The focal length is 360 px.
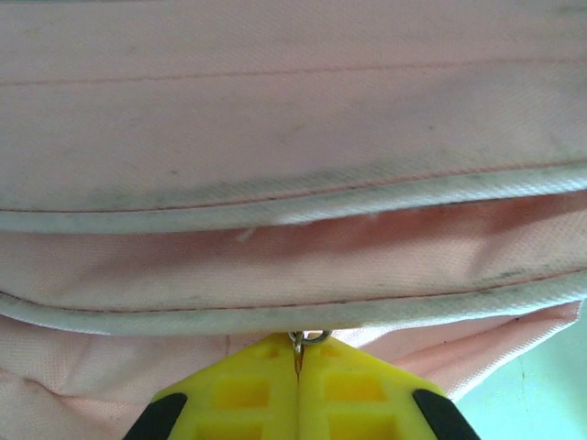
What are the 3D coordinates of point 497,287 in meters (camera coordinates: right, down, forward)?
(0.048, 0.016, 0.084)

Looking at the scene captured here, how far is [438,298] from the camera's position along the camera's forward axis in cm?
8.5

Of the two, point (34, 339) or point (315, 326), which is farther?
point (34, 339)

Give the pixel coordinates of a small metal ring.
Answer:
[298,338]

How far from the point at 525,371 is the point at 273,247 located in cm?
23.1

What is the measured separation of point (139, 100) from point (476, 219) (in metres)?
0.10

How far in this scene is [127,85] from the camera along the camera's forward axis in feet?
0.36

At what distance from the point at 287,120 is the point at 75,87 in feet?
0.23

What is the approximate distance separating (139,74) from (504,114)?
0.334ft

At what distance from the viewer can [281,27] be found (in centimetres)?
10.2

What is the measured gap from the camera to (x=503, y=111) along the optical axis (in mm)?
88

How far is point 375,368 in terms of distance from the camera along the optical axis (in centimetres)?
7.2

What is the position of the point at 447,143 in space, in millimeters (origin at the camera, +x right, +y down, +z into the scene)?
(37, -18, 86)

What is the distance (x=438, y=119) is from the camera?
3.53 inches

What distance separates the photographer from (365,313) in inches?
3.35

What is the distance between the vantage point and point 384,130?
0.297 feet

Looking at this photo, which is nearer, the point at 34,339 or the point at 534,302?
the point at 534,302
